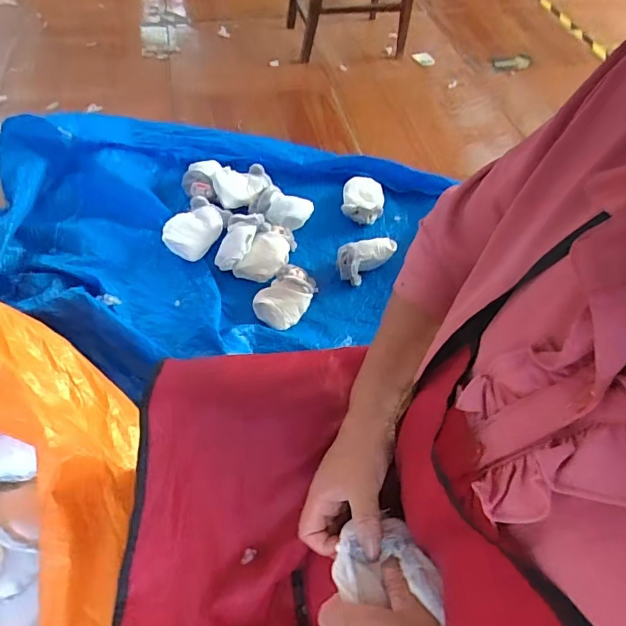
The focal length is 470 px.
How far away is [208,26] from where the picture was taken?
1.967 metres

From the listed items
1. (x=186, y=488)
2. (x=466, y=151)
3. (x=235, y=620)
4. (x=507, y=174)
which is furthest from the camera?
(x=466, y=151)

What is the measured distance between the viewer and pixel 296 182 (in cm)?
140.8

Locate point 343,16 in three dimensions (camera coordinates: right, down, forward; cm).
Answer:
(11.6, -112.6, 179.3)

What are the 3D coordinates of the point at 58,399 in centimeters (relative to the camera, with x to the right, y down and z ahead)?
(-41.3, 14.0, 76.6)

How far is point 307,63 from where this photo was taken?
1.835 m

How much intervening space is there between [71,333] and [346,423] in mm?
841

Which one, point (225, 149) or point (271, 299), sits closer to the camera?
point (271, 299)

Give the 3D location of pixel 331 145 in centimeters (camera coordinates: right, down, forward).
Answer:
(7.9, -71.4, 200.6)

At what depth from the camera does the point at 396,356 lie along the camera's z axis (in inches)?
17.75

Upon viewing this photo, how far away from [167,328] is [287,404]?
64.6cm

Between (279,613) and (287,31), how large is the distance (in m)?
2.295

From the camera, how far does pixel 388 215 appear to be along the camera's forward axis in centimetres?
134.8

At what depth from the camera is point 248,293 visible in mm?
1184

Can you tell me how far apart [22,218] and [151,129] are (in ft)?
1.618

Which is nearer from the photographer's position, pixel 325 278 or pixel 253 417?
pixel 253 417

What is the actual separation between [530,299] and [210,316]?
0.893m

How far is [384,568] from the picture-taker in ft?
1.267

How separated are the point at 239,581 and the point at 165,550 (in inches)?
3.46

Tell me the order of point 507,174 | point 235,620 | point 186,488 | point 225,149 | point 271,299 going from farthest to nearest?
point 225,149, point 271,299, point 186,488, point 235,620, point 507,174

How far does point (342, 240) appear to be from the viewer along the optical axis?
4.283ft

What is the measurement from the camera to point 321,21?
1.751 metres

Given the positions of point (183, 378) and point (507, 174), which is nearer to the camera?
point (507, 174)
